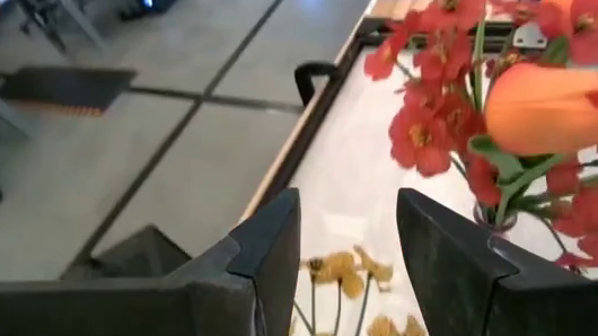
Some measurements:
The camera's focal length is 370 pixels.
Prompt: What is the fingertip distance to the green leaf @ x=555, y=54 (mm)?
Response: 154

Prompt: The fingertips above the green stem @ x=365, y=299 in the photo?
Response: yes

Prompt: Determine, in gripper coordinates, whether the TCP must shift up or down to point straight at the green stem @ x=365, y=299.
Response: down

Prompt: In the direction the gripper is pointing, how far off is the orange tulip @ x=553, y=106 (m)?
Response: 0.032

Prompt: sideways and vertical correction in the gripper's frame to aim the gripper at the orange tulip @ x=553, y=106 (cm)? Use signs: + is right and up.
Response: (7.7, 2.3)

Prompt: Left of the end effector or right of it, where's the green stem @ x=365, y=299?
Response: right

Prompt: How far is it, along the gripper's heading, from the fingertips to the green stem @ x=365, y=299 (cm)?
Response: 24.6

